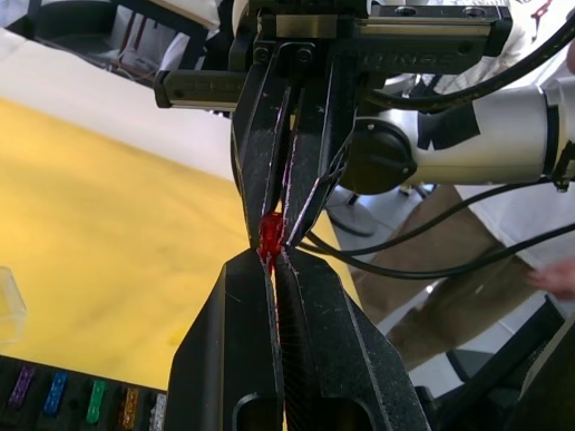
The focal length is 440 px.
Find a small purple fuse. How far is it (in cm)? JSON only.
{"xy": [27, 373], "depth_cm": 19.4}
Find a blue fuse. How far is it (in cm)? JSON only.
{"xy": [51, 405], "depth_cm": 18.5}
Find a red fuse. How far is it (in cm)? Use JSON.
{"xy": [272, 222], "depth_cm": 9.6}
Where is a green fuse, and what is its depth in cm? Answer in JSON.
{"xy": [98, 387], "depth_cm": 20.1}
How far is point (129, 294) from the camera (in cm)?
29.5
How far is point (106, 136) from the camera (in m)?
0.453
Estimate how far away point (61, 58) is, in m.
0.577
